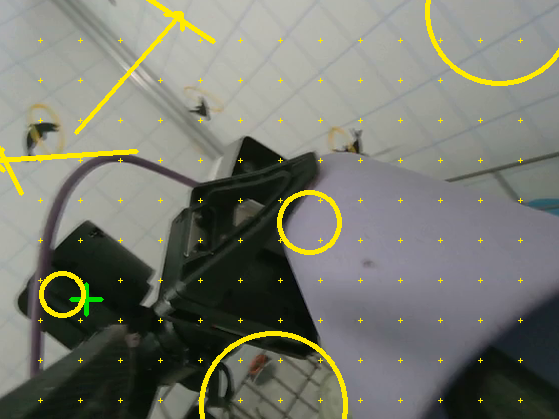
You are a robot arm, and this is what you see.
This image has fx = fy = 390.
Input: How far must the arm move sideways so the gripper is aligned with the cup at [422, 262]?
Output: Right by 3.1 centimetres.
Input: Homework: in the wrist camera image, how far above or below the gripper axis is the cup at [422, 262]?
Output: Up by 2.1 centimetres.
